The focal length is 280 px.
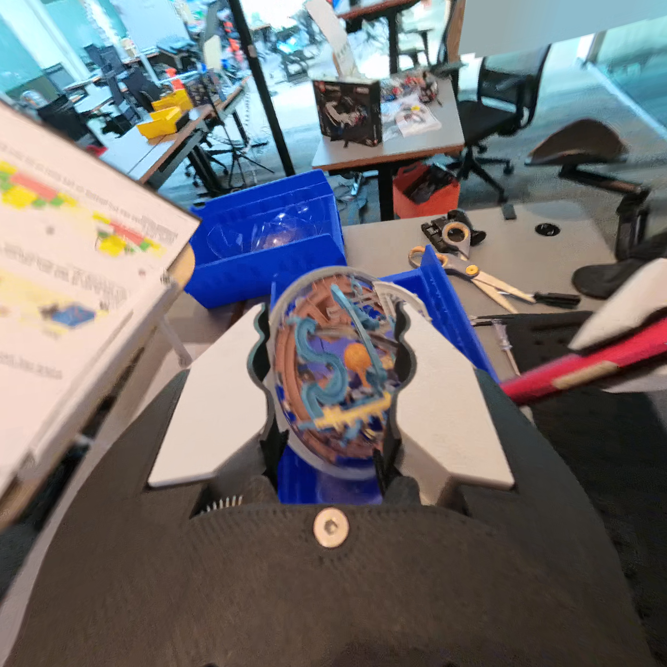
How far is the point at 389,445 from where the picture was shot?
7.6 cm

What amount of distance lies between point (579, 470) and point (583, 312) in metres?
0.189

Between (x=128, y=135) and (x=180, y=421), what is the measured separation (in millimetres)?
3293

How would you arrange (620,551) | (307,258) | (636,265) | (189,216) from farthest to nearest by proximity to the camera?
(307,258)
(189,216)
(620,551)
(636,265)

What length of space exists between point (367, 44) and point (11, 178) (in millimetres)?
6794

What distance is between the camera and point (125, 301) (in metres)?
0.288

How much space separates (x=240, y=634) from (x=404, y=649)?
0.022 m

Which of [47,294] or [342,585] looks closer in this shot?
[342,585]

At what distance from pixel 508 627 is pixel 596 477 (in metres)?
0.317

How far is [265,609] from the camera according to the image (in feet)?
0.133

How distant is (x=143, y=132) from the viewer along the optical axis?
2.102 m

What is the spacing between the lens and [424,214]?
5.911 feet

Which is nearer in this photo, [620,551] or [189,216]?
[620,551]

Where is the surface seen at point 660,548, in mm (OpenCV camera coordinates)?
(256, 168, 219)

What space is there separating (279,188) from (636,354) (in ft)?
1.884

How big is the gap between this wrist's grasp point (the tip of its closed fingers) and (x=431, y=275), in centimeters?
24.7

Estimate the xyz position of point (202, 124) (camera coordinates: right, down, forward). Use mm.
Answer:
(-1076, -1717, 2295)

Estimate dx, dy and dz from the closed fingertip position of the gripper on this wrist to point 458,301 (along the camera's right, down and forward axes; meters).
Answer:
(0.133, -0.019, 0.146)

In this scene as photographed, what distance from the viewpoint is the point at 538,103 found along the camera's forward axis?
2605 millimetres

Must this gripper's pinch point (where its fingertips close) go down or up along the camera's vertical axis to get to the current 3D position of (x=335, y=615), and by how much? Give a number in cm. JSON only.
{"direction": "down", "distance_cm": 5.6}

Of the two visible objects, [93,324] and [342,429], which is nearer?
[342,429]

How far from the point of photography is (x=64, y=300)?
26.2cm

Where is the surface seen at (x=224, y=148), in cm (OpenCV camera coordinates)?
(-125.6, -213.4, 322.8)

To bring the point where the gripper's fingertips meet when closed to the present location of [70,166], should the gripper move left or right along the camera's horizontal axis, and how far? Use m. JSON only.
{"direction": "left", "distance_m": 0.292}

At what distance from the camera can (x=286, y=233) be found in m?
0.537

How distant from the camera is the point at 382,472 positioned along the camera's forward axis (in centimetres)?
25.1

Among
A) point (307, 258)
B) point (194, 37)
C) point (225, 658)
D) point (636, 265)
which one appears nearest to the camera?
point (225, 658)
